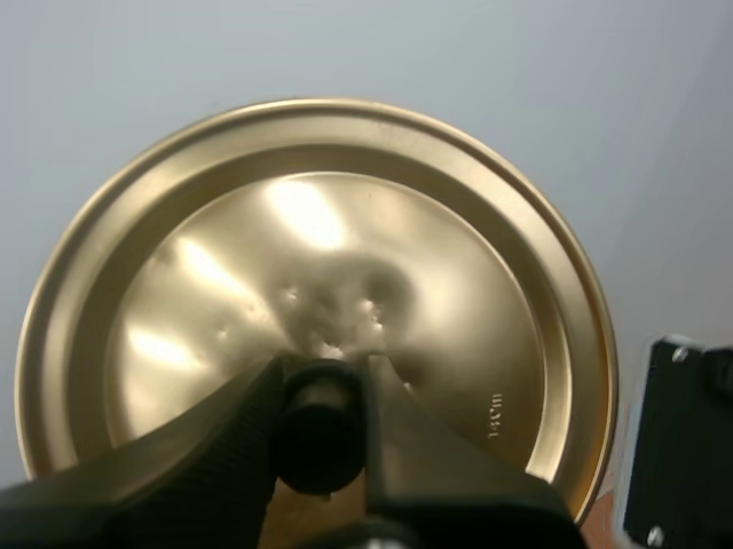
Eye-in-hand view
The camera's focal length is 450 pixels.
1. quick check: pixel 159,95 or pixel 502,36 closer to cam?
pixel 159,95
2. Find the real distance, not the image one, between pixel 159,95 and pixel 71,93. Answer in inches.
2.2
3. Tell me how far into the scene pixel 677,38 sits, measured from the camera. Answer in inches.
16.1
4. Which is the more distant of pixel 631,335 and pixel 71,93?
pixel 631,335
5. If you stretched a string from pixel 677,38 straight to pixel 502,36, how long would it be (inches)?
7.2
